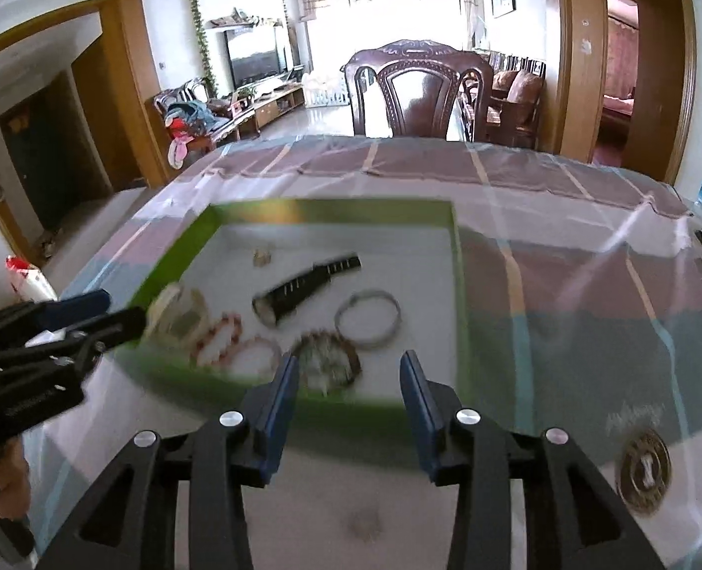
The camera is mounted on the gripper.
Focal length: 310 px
Which lies at the greater depth: the black wristwatch @ (x=301, y=287) or the spot at (x=451, y=80)?
Answer: spot at (x=451, y=80)
Say how much deeper the spot at (x=544, y=122) sits than the spot at (x=299, y=230). Answer in cm. Leave out the unit.
Answer: 140.0
I'm wondering how far the spot at (x=395, y=66) is from the black wristwatch @ (x=301, y=287). Answer in cm. Leave out the unit.
Answer: 81.4
How far back from the lens is the spot at (x=124, y=92) (cm)? Leave out the unit.
Answer: 197.3
dist the spot at (x=544, y=122) to the spot at (x=302, y=25) (cm)? Leave out the unit.
Answer: 477.3
Estimate depth: the spot at (x=276, y=176). Answer in cm. Leave out the unit.
Answer: 53.6
How much distance separates the camera from the spot at (x=395, y=66) (cm)? Leave out the unit.
Answer: 73.7
does the spot at (x=302, y=25) sit further than 800 centimeters away from the lens
Answer: No
